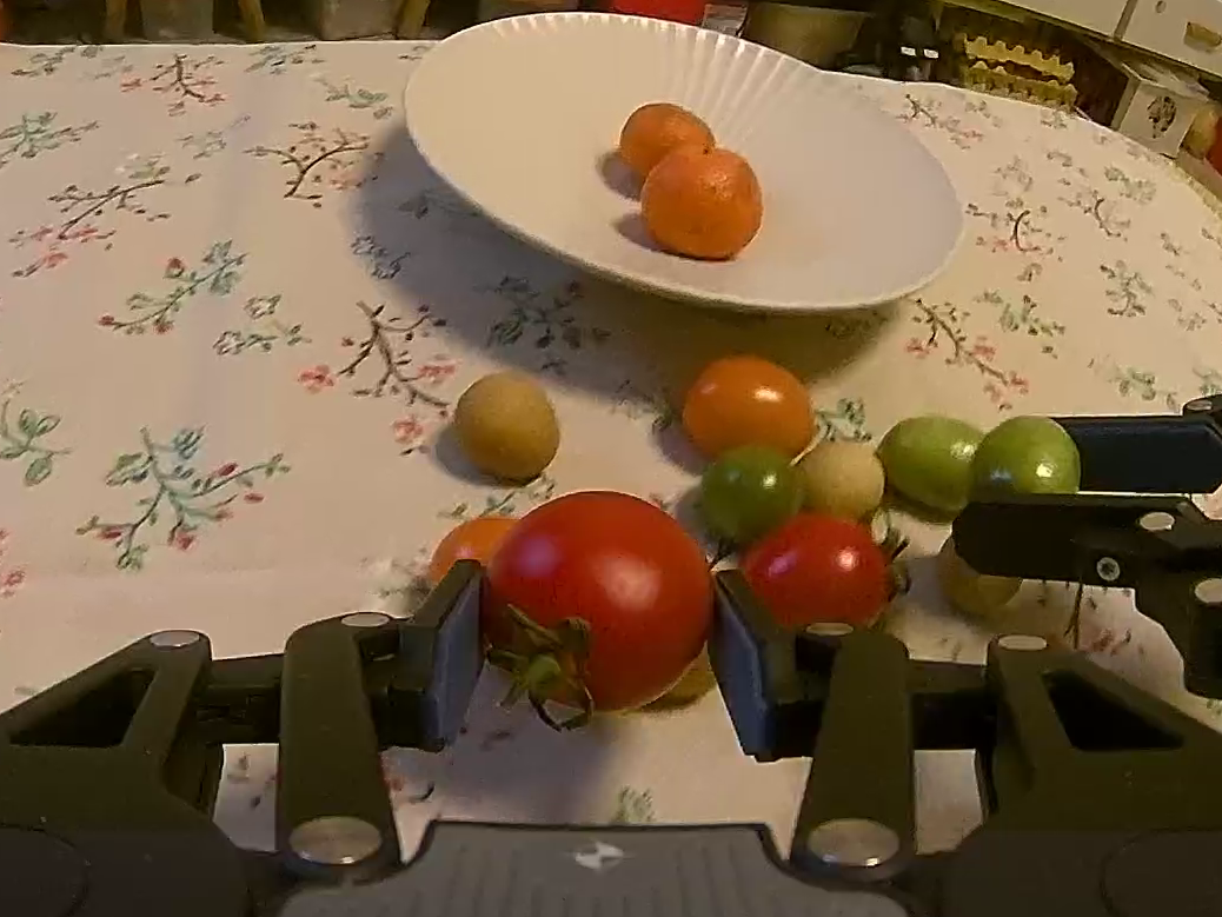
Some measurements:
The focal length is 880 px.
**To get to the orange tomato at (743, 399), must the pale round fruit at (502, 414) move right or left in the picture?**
Right

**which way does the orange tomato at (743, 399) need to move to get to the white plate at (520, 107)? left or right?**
Left

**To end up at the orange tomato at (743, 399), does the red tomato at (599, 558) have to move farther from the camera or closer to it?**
Farther

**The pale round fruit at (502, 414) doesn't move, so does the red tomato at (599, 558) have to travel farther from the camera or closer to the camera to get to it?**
Farther

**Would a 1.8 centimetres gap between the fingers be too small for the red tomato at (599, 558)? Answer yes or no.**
Yes

